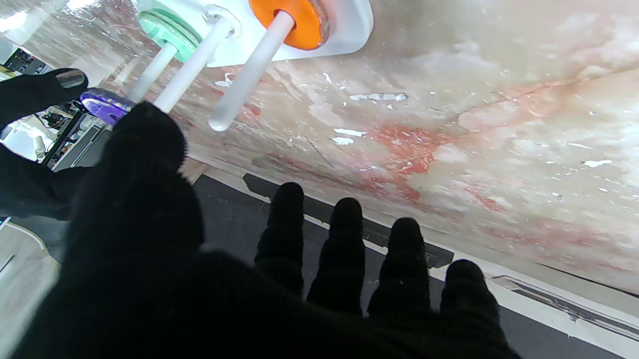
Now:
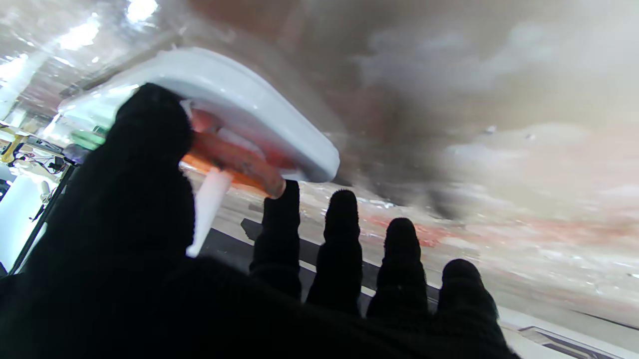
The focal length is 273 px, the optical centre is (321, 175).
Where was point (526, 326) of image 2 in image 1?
[499, 275]
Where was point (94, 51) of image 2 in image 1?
out of view
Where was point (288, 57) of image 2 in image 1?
out of view
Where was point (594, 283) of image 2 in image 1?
[559, 194]
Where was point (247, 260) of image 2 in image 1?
[248, 210]
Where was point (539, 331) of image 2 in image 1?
[510, 279]
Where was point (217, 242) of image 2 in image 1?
[218, 191]
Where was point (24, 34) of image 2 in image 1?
out of view
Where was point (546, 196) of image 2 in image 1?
[521, 48]
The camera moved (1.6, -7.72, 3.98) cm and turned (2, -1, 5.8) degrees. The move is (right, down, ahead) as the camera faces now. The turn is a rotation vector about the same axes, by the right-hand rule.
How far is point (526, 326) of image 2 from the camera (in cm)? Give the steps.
Same point in image 1: (499, 275)
Lens distortion: small
Corrected for the turn = (499, 275) rotated by (-2, 1, -5.8) degrees = (518, 268)
Disparity in y = 268 − 326 = -58 px
Pixels from centre = 268 − 175 = 93 px
Depth = (focal length × move down − pixels from centre × move ahead) ÷ disparity = (273 × (-7.72) − 93 × 3.98) ÷ (-58) = (-2107.56 − 370.14) ÷ (-58) = -2477.7 ÷ (-58) = 42.7 cm
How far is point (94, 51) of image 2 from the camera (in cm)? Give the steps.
Same point in image 1: out of view, so can't triangulate
Estimated depth ≈ 10.4 cm
